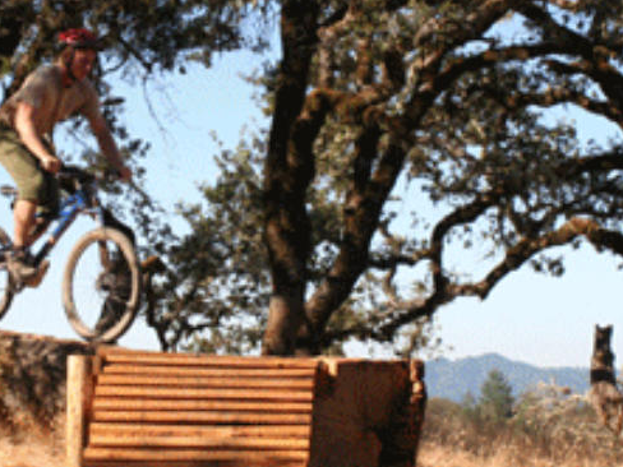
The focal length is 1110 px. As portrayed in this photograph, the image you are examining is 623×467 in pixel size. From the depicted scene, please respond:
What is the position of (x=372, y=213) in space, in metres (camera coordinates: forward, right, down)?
(14.74, 0.80, -0.26)

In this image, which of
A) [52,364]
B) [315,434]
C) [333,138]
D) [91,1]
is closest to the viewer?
[315,434]

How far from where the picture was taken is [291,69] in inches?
585

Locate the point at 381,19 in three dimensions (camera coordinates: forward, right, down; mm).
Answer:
(12665, 783, -2411)

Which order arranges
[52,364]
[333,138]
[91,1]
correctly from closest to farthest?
[52,364] → [91,1] → [333,138]

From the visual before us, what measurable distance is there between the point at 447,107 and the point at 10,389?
7.85 meters

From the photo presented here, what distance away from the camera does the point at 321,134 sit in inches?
705

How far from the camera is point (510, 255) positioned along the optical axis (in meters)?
17.1

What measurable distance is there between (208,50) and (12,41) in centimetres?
308

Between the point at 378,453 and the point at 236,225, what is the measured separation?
34.5 ft

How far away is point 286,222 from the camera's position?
14.6 m

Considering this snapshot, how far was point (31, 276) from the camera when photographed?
944cm

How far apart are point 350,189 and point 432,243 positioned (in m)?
2.96

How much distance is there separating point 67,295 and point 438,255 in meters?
9.76

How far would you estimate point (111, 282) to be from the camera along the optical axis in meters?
8.79

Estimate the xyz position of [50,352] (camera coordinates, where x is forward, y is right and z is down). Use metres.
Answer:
(10.91, -2.58, 1.18)

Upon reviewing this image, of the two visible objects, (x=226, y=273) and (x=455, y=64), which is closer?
(x=455, y=64)

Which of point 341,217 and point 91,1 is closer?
point 91,1

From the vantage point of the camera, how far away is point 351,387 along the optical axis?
29.2ft

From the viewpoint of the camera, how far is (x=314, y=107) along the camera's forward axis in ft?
48.9

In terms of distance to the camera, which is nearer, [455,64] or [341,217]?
[455,64]

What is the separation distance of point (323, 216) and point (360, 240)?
180 inches

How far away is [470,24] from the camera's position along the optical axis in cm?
1314
